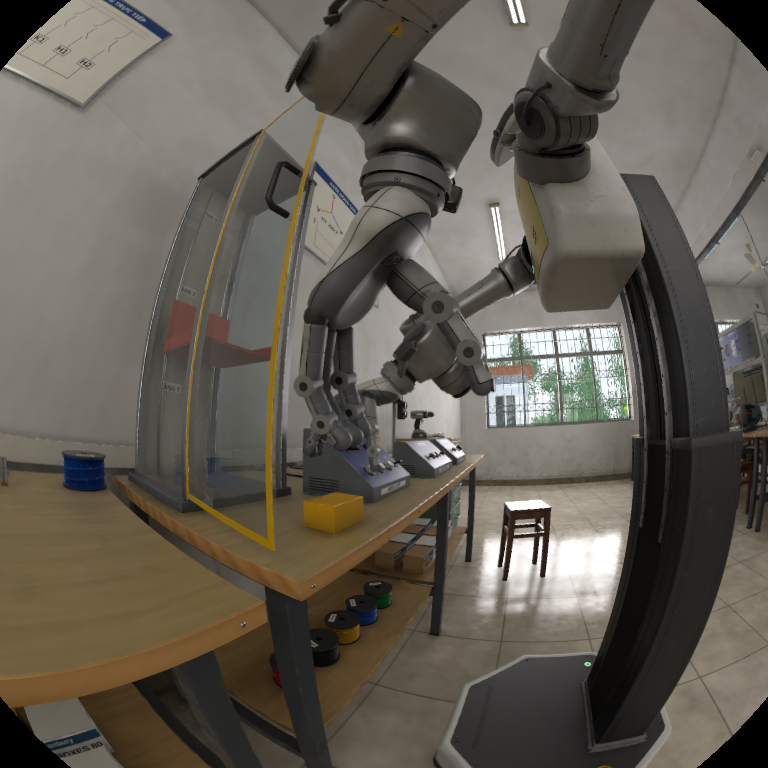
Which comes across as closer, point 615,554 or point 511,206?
point 615,554

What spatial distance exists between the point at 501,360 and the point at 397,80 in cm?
539.8

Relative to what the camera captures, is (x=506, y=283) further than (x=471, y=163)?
No

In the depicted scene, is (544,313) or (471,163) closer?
(471,163)

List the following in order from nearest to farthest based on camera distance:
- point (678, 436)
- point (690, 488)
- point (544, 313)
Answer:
point (690, 488) → point (678, 436) → point (544, 313)

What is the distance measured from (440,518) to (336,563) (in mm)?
884

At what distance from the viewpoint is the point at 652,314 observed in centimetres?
33.7

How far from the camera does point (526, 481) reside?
14.599ft

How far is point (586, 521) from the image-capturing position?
7.297ft

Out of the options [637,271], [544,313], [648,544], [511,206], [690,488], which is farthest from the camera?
[544,313]

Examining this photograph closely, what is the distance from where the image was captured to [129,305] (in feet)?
1.99

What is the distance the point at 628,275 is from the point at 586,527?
8.817ft

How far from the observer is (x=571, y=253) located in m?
0.35

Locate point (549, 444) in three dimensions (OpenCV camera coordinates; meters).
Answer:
(2.768, 1.012, 4.400)

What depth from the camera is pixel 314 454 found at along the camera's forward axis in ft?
1.66

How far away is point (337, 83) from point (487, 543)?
2642 mm

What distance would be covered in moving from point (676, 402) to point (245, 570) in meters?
0.63

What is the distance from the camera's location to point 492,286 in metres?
0.72

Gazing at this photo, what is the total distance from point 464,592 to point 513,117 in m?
2.02

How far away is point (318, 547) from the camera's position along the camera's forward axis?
0.35m

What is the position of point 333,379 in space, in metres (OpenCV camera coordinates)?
(-0.041, -0.004, 0.243)

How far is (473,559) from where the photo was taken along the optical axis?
182.2cm

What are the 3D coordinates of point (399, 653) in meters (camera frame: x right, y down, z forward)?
(0.063, 1.093, 0.862)
